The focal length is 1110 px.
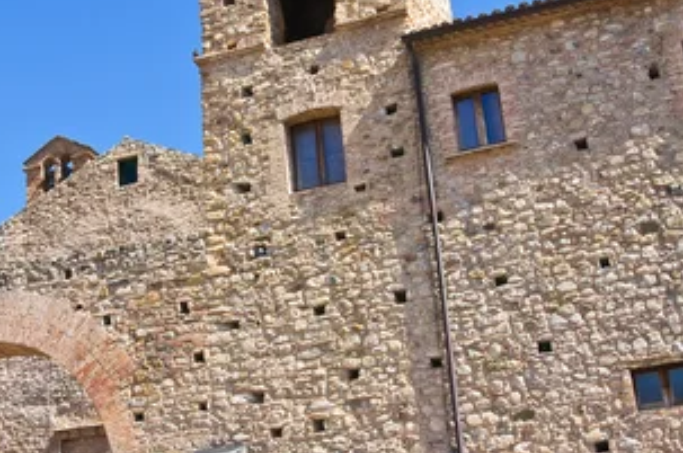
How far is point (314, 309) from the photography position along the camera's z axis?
13811mm

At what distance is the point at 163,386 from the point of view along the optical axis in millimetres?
14152

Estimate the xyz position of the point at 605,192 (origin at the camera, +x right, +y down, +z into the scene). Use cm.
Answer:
(304, -39, 1309)

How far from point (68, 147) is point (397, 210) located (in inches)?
552

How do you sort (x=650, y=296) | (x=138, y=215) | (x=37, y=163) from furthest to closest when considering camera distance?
1. (x=37, y=163)
2. (x=138, y=215)
3. (x=650, y=296)

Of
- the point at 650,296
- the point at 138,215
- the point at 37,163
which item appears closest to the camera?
the point at 650,296

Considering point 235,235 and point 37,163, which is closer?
point 235,235

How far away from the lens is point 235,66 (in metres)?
15.2

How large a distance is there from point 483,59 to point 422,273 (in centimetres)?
280

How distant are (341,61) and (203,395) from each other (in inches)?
184

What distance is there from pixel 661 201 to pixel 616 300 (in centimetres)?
126

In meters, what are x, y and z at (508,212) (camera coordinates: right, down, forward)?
(1.97, -0.16, 13.33)

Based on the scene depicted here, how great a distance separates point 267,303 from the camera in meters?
14.1

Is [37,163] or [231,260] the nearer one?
[231,260]

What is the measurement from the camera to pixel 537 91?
1364 cm

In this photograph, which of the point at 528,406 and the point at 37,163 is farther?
the point at 37,163

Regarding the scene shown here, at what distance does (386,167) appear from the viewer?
45.8ft

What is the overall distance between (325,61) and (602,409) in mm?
5695

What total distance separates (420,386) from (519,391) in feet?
3.76

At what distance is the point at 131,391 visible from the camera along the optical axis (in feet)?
46.9

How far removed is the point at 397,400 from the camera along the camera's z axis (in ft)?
43.0

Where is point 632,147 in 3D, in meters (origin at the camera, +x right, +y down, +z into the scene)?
(3.36, -0.91, 13.13)

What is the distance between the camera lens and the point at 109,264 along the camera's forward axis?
48.9 ft
